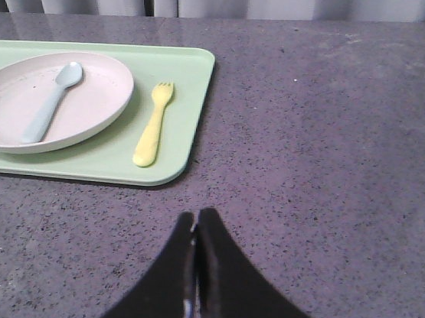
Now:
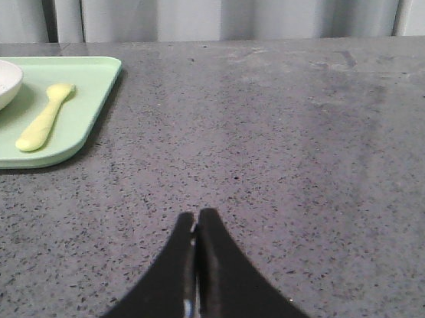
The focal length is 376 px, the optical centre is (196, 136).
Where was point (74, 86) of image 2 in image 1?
[173, 86]
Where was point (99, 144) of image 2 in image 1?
[197, 161]
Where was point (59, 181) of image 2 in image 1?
[168, 201]
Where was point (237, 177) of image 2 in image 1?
[315, 218]
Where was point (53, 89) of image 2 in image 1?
[157, 92]
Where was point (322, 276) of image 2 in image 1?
out of view
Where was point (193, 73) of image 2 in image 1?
[282, 72]
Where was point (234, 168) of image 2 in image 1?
[314, 207]
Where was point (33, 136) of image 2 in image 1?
[146, 152]
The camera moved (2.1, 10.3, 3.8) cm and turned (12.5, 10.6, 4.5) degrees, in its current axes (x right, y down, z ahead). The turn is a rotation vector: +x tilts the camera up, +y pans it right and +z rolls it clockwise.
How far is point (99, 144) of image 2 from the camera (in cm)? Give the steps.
In image 1: (197, 161)
Lens distortion: small
Corrected for the turn = (197, 161) rotated by (-12.5, -10.6, -4.5) degrees = (131, 250)
Shift in y = 250 - 144 = 106 px
Pixels from centre = 250 - 136 = 114 px
Depth = (focal length · move down - pixels from centre · move ahead) / shift = (376 · 10.3 - 114 · 3.8) / 106 = (3872.8 - 433.2) / 106 = 3439.6 / 106 = 32.4 cm
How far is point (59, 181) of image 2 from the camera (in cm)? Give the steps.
In image 1: (168, 201)
Lens distortion: small
Corrected for the turn = (168, 201) rotated by (-12.5, -10.6, -4.5) degrees = (101, 299)
Shift in y = 299 - 181 = 118 px
Pixels from centre = 299 - 136 = 163 px
Depth = (focal length · move down - pixels from centre · move ahead) / shift = (376 · 10.3 - 163 · 3.8) / 118 = (3872.8 - 619.4) / 118 = 3253.4 / 118 = 27.6 cm
